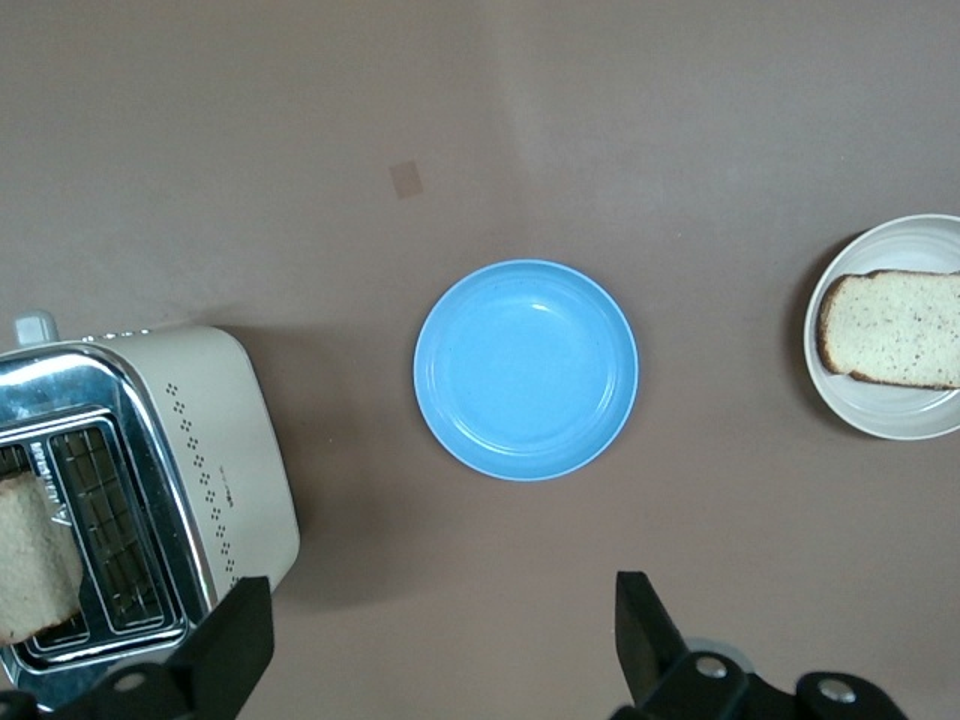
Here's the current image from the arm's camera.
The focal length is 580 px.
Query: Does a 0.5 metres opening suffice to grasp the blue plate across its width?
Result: yes
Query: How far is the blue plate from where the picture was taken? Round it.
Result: 0.53 metres
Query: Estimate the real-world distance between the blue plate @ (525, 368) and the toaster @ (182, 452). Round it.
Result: 0.29 metres
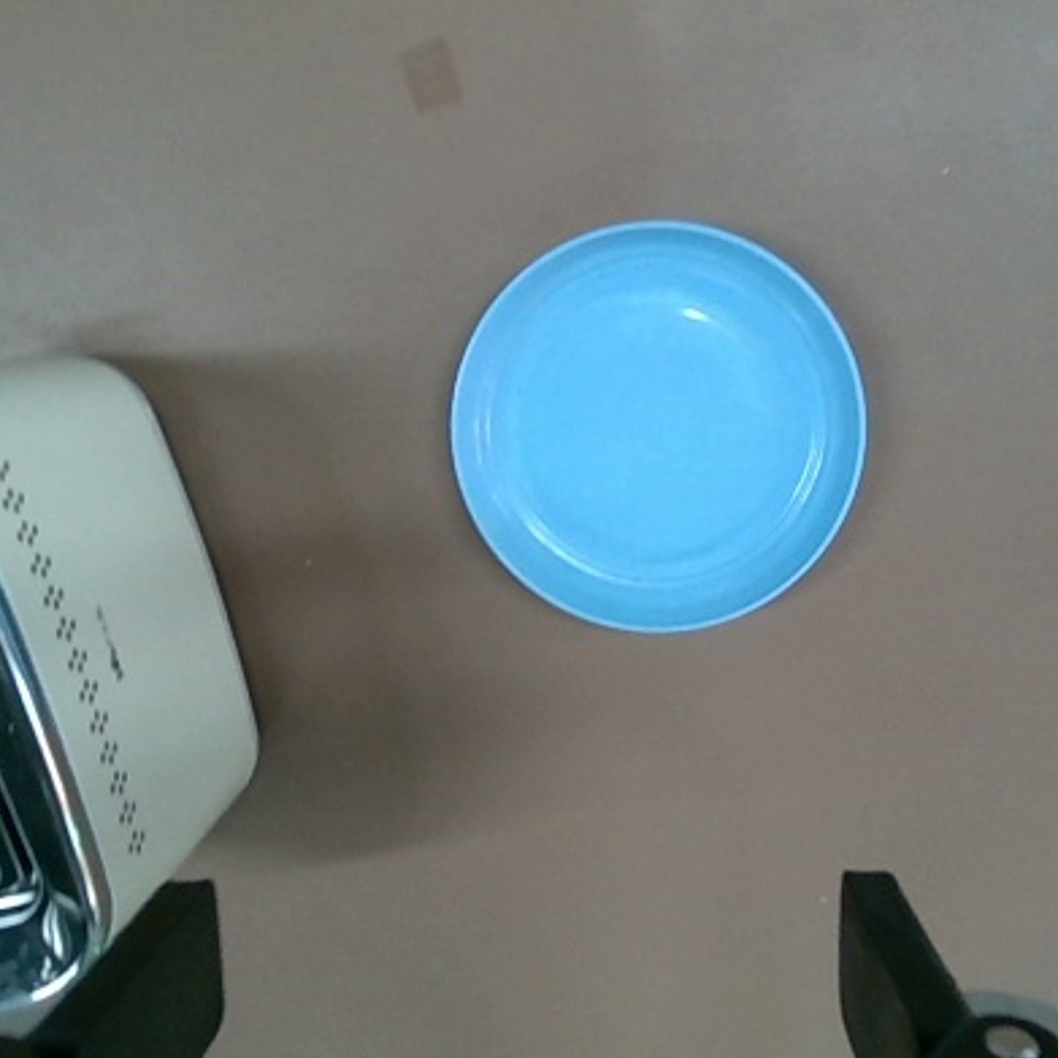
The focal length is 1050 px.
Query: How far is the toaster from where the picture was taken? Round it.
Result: 0.39 metres
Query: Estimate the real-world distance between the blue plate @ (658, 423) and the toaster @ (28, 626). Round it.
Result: 0.29 metres
